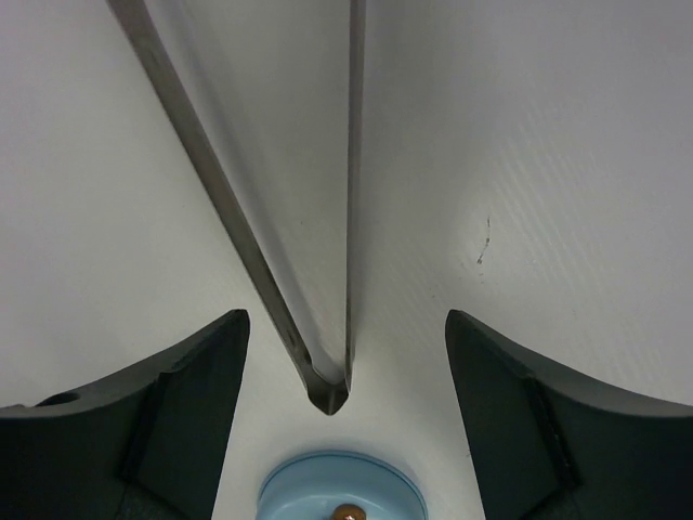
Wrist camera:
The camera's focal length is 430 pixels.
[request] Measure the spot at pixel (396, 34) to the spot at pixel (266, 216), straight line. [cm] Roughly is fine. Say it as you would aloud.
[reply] Ten centimetres.
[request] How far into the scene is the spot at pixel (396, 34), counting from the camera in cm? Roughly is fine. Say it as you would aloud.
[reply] Seventeen centimetres.
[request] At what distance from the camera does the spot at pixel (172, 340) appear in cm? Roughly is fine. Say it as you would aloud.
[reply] Twenty-three centimetres.
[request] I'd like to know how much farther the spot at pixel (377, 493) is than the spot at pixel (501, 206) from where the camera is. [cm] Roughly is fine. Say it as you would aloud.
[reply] Five centimetres.
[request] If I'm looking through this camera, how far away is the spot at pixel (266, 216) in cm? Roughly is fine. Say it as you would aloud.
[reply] Twenty centimetres.
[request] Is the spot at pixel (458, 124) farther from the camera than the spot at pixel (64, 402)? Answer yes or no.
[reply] Yes.
